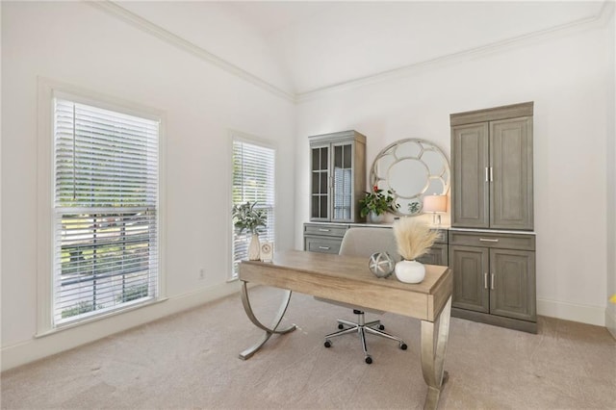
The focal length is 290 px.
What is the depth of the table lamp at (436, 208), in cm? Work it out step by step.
Edges: (435, 194), (435, 224)
Physical size: about 35.6 cm
Size in pixels = 224 - 194 = 30 px
Distance = focal length * physical size / size in pixels = 290 * 35.6 / 30 = 344.1 cm
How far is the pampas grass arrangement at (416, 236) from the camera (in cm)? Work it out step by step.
Edges: (393, 234), (440, 234)
Physical size: about 27.0 cm
Size in pixels = 440 - 393 = 47 px
Distance = focal length * physical size / size in pixels = 290 * 27.0 / 47 = 166.6 cm
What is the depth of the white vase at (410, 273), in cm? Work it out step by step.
Edges: (394, 272), (425, 272)
Physical size: about 17.6 cm
Size in pixels = 425 - 394 = 31 px
Distance = focal length * physical size / size in pixels = 290 * 17.6 / 31 = 164.6 cm
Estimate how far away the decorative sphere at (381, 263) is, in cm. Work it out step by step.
Edges: (368, 264), (395, 264)
Physical size: about 15.8 cm
Size in pixels = 395 - 368 = 27 px
Distance = focal length * physical size / size in pixels = 290 * 15.8 / 27 = 169.7 cm
